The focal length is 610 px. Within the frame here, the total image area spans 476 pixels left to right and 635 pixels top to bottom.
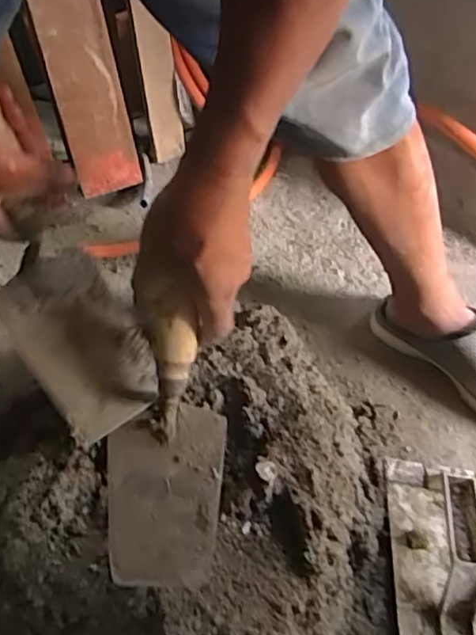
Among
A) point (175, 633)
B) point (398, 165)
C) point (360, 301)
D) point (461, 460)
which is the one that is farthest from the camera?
point (360, 301)

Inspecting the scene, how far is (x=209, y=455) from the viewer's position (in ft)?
1.652

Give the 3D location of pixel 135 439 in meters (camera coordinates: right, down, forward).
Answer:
(-0.084, 0.100, 0.498)

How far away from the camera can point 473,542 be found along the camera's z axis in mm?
568

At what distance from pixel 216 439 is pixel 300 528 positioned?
13.3cm

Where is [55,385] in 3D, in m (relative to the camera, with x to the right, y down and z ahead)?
(-0.141, 0.053, 0.465)

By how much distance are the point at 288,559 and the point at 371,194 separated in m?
0.363

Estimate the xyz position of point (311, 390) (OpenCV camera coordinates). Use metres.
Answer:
(0.079, 0.079, 0.676)

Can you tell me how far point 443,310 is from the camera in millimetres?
694

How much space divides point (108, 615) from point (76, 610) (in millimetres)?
34

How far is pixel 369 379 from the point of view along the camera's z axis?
76.1 centimetres

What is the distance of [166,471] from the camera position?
1.635 ft

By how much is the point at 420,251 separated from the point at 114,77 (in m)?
0.569

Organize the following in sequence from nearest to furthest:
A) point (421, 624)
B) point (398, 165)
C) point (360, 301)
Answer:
1. point (421, 624)
2. point (398, 165)
3. point (360, 301)

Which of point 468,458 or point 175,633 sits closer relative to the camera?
point 175,633

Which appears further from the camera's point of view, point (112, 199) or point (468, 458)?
point (112, 199)

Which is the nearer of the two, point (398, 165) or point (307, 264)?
point (398, 165)

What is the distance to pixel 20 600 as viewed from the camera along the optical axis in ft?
1.750

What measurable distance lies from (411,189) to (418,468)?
0.958 ft

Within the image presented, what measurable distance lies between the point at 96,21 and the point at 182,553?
77.8 cm

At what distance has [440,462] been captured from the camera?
2.244 ft

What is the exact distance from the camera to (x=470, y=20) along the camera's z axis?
73.6 centimetres

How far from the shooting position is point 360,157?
0.605 meters
